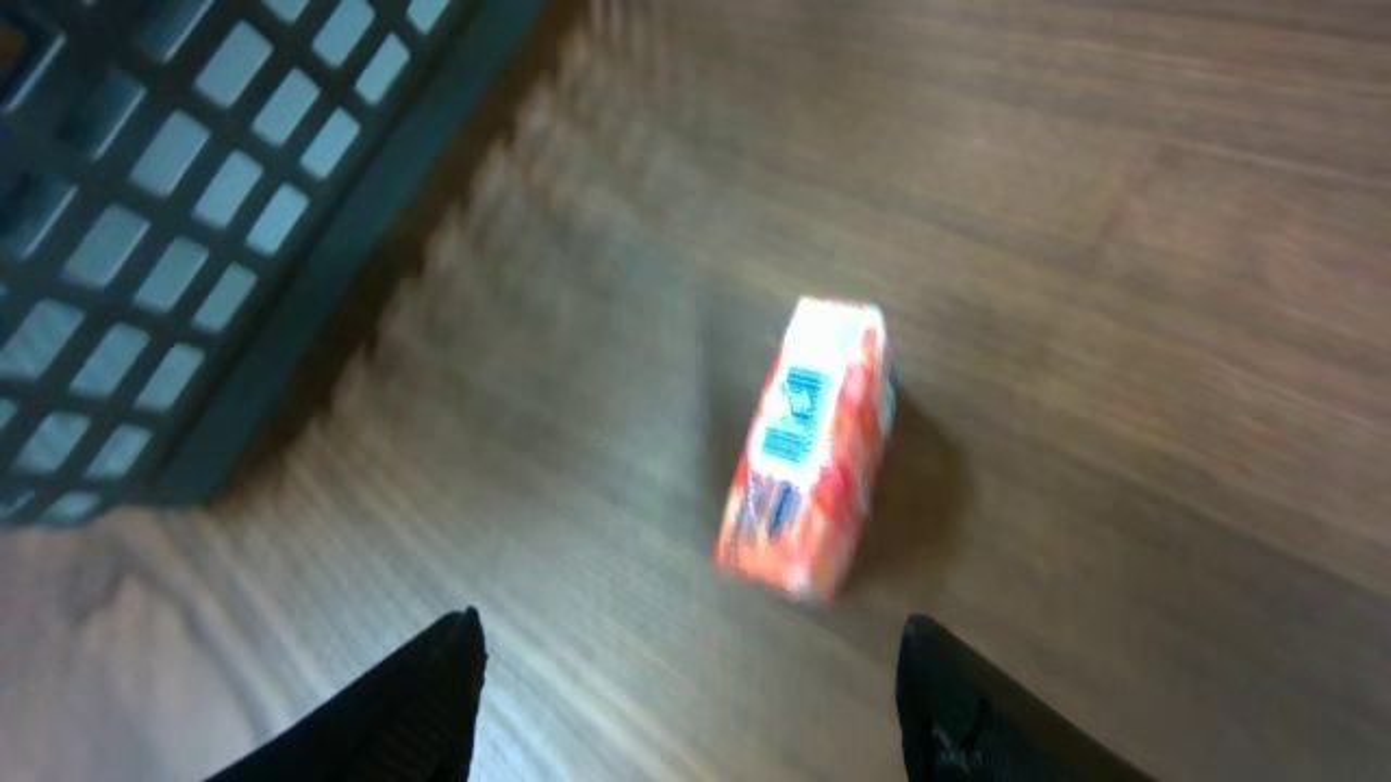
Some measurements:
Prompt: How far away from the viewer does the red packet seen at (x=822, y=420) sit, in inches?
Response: Around 6.8in.

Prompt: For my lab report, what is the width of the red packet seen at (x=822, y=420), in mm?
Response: 34mm

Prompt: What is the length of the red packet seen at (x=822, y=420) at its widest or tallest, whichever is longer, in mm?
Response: It's 73mm long.

